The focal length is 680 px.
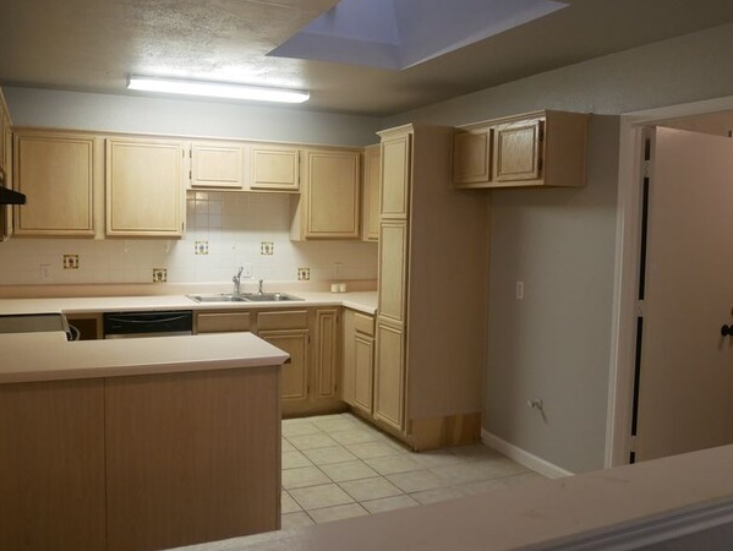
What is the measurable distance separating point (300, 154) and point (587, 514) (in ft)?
15.5

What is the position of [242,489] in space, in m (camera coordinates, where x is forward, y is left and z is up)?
(2.91, 0.53, -0.91)

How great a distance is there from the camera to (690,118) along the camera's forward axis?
10.7ft

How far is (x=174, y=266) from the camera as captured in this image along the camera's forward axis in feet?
18.1

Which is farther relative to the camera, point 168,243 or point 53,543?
point 168,243

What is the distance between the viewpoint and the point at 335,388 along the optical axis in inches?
214

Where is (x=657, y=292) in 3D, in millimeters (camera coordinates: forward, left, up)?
(3638, -1539, -87)

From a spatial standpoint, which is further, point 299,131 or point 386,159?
point 299,131

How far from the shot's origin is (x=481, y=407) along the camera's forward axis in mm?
4757

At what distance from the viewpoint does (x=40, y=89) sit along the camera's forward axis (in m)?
4.93

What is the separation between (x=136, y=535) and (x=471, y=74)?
315cm

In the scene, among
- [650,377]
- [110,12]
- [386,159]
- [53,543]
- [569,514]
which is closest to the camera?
[569,514]

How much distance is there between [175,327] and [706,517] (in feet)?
13.5

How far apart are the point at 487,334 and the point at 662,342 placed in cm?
125

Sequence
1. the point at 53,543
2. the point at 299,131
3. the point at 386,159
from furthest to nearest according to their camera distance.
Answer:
the point at 299,131 > the point at 386,159 > the point at 53,543

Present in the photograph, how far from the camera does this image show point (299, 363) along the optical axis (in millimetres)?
5254

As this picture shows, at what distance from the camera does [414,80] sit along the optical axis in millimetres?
4423

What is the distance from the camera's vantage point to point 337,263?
609 centimetres

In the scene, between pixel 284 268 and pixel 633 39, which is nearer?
pixel 633 39

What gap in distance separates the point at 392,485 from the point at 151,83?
2.99 meters

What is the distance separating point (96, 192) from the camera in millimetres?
4958

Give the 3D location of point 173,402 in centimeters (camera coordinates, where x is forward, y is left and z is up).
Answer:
(278, 79, -51)

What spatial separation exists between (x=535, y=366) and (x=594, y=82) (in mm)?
1706
